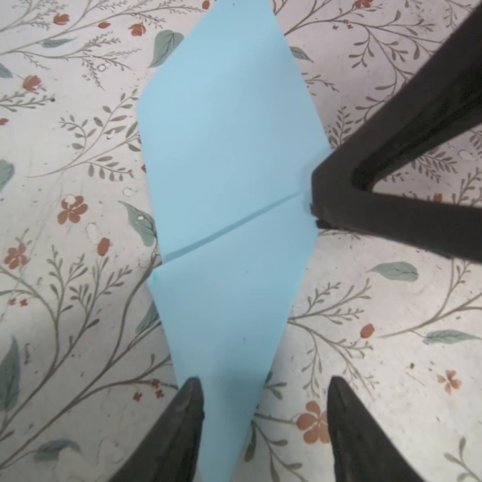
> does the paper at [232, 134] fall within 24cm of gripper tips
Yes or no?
Yes
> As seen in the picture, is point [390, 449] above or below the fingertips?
Below
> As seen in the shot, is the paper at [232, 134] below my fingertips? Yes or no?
No
